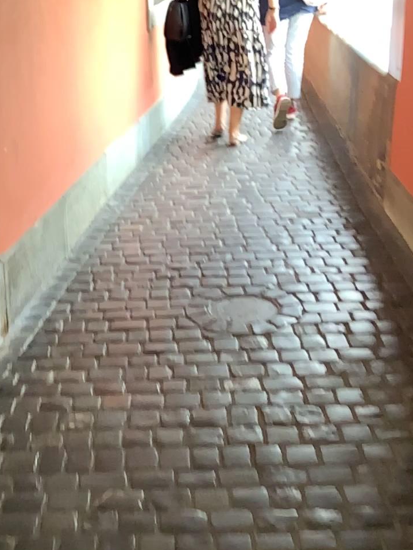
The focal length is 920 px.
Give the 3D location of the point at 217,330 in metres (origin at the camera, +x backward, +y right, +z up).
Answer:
(-3.36, 0.04, -0.20)

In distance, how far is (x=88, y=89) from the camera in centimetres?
435

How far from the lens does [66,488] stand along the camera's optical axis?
2491mm

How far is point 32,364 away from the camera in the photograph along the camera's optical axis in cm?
316

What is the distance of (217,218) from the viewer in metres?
4.50

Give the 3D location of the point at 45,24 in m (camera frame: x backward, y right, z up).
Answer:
(-3.61, -0.65, 1.01)

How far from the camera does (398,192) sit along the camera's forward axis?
13.8ft

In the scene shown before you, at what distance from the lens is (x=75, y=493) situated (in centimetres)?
247

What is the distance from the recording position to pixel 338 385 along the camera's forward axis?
9.71 feet

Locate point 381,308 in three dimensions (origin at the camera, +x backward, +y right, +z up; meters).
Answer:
(-3.50, 0.65, -0.12)

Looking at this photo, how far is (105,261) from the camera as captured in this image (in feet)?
13.2

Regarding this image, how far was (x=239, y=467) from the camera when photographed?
101 inches
